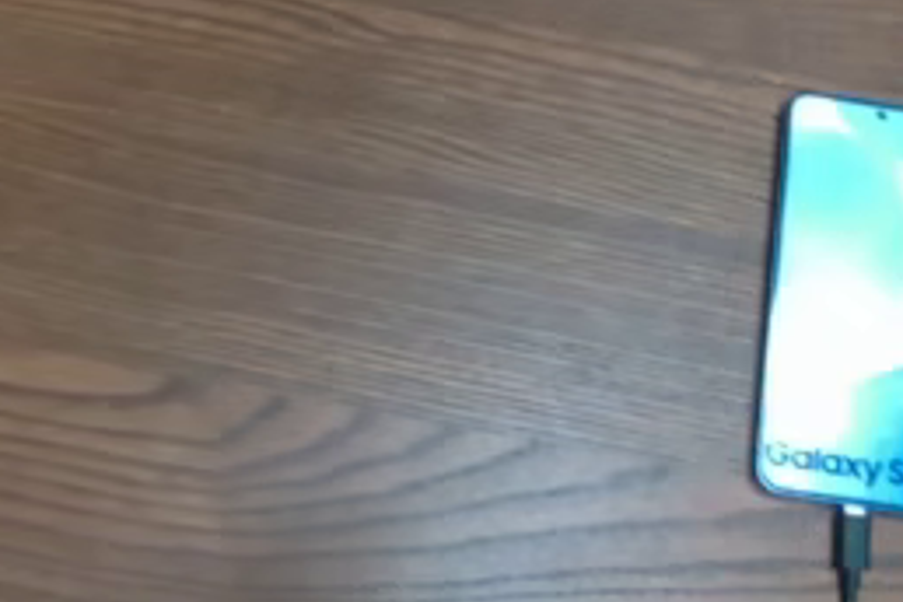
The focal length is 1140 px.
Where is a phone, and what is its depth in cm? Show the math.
Position in the image: (869, 316)
Endpoints: (858, 503), (875, 101)
Size in the image = sqrt((875 - 858)**2 + (503 - 101)**2) = 402 px
True size ~ 15.7 cm
Distance from the camera = focal length * true size / size in the image = 1140 * 15.7 / 402 = 44.5 cm
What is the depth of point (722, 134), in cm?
45.0
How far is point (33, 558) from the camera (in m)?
0.395
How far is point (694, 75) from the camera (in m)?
0.455
